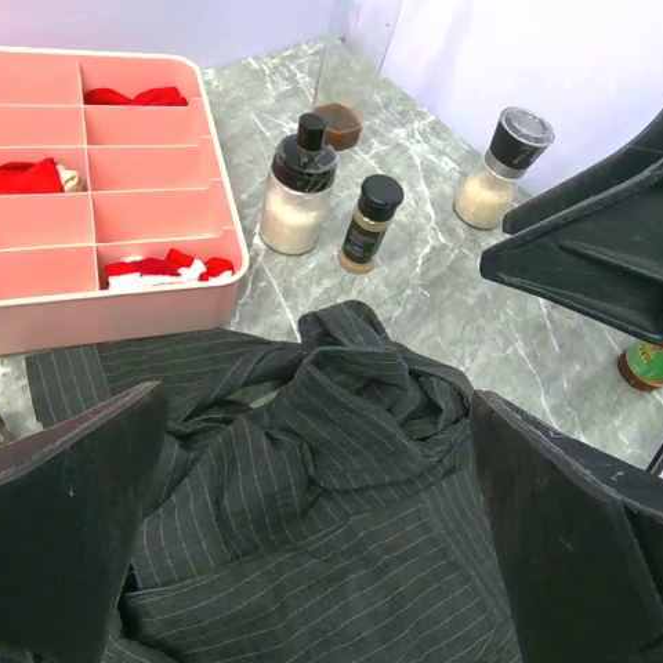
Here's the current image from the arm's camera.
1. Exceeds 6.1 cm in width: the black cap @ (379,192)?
no
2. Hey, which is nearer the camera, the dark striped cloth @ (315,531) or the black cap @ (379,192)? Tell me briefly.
The dark striped cloth sits closer.
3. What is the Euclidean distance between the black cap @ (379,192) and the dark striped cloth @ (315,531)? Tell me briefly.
About 30 cm.
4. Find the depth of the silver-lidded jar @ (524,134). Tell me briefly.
Looks like 56 cm.
